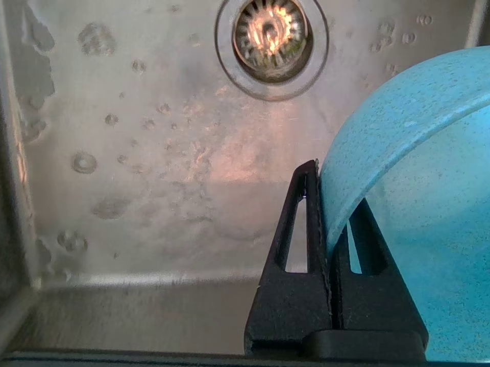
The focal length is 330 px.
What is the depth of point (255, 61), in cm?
36.4
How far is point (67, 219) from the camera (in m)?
0.346
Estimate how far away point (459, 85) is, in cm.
8.1
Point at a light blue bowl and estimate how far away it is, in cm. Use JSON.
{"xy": [471, 149], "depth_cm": 14.2}
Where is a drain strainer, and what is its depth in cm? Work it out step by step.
Location: (271, 31)
Edges: (217, 50), (326, 50)
Span in pixels = 326 - 217 = 109 px
Actual span ≈ 12.2 cm
Depth = focal length * actual span / span in pixels = 330 * 12.2 / 109 = 36.9 cm
